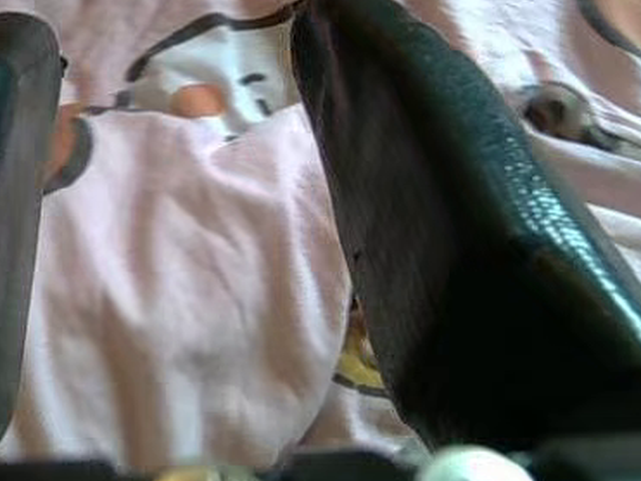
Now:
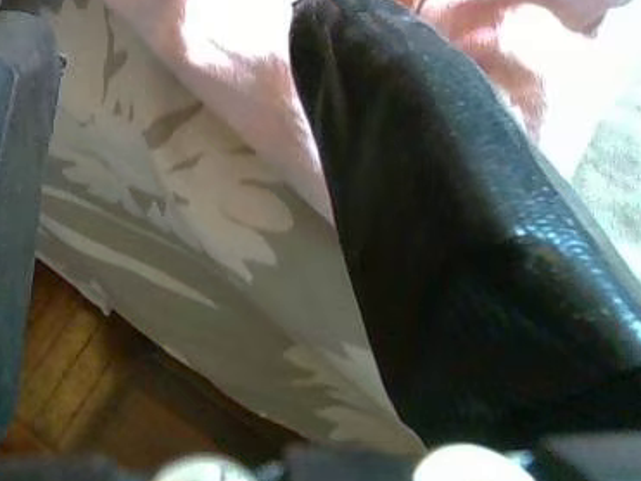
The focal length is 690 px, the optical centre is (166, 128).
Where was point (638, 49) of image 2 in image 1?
out of view
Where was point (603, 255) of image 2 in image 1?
on the gripper
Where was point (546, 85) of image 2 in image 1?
out of view
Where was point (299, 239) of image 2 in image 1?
out of view
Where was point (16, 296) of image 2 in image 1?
on the gripper
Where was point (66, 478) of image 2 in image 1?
on the gripper
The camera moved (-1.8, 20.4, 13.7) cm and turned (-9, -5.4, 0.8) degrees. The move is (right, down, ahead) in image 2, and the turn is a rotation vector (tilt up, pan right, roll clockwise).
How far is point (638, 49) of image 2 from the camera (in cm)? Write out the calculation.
Match in image 1: out of view, so can't triangulate
Estimated depth ≈ 15.8 cm
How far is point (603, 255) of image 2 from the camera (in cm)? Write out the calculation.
Match in image 1: it moves with the camera, so can't triangulate
Estimated depth ≈ 5.7 cm
